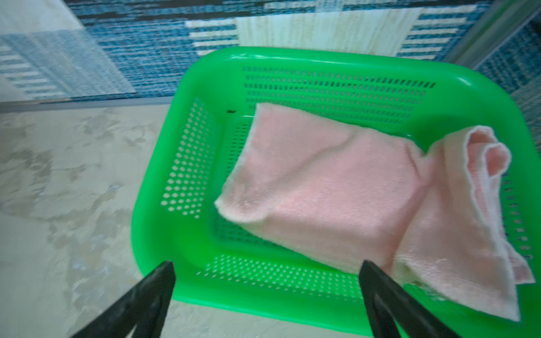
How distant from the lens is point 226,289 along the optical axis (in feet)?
0.51

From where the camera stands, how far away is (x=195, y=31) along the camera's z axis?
27.4 cm

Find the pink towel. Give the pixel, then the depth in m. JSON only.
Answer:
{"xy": [321, 181], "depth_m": 0.253}

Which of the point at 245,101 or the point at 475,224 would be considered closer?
the point at 475,224

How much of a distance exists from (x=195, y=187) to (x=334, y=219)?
17.9 centimetres

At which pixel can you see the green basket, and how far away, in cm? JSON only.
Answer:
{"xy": [152, 234], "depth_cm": 17.3}

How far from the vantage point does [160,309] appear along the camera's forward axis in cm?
8.4

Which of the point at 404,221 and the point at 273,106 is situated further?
the point at 273,106

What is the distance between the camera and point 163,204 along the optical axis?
19.1 cm

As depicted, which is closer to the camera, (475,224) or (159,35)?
(475,224)

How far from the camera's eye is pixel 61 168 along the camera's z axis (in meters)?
0.30

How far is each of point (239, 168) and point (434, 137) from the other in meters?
0.27

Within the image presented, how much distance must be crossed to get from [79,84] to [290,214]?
16.99 inches

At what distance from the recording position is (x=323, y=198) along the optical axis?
24.8 centimetres

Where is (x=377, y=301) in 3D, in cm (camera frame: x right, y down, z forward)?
(4.8, 5.5, 8.2)

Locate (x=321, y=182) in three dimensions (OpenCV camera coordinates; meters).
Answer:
(0.072, 0.020, 0.252)

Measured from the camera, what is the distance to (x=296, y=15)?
0.26 metres

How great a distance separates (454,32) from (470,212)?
0.873 ft

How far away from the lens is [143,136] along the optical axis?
1.048ft
